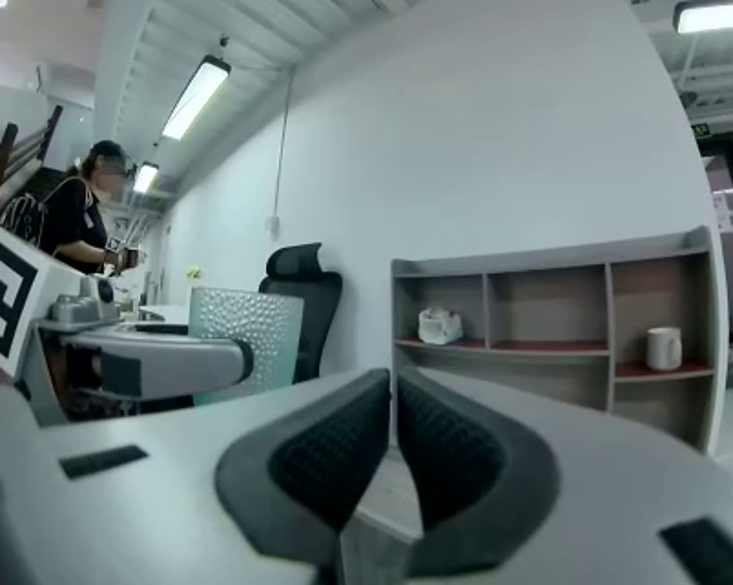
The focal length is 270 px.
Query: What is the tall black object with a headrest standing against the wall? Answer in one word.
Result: Chair
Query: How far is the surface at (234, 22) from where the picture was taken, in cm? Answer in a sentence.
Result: Along the camera's viewing axis, the surface at (234, 22) is 118.8 cm out.
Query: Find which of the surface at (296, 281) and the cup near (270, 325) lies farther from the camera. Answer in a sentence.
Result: Of the pair the surface at (296, 281) and the cup near (270, 325), the one farther out is the surface at (296, 281).
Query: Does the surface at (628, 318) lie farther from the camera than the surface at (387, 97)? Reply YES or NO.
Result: NO
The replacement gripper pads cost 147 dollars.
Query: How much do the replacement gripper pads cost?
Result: The replacement gripper pads cost 147 dollars.
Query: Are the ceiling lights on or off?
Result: Switched on
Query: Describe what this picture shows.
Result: A gripper with two dark jaws faces a grey shelving unit holding a white mug and a white item, with an office chair and a person in a cap off to the left.
